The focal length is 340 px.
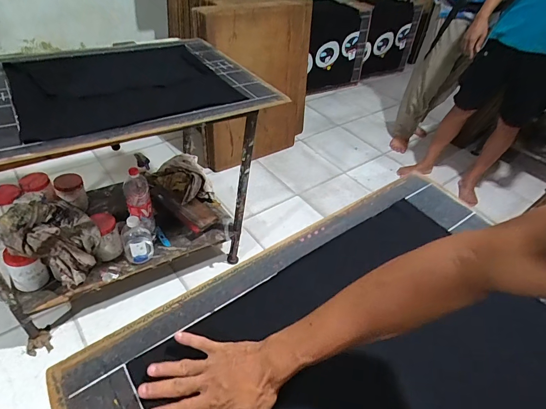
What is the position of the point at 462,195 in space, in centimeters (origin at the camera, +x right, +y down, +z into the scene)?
(110.4, -5.0, 208.9)

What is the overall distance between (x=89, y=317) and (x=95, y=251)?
279 mm

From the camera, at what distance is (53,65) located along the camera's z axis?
1069mm

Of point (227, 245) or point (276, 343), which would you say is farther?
point (227, 245)

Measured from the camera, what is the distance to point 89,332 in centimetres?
115.4

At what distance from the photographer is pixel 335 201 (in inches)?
75.68

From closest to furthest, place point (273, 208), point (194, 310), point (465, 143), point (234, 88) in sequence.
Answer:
point (194, 310), point (234, 88), point (273, 208), point (465, 143)

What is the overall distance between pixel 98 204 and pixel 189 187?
1.353 feet

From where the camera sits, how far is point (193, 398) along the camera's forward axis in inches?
15.38

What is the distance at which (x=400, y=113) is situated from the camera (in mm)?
2307

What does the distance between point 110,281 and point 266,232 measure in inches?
30.40

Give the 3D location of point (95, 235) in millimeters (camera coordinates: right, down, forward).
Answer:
(-591, 104, 1064)

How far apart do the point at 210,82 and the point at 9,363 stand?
3.727 feet

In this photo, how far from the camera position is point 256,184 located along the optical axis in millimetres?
1878

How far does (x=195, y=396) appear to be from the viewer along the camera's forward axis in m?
0.394

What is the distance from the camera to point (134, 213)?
114.0 centimetres

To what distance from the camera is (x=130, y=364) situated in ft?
1.390

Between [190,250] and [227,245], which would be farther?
[227,245]

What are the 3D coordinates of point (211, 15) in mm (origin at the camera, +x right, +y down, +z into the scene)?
(-302, -910, 1594)

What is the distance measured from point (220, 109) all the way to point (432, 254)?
0.702 m

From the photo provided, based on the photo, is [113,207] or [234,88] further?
[113,207]

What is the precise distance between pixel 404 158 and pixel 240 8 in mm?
1406

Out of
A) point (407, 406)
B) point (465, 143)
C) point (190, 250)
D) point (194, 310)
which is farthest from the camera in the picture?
point (465, 143)
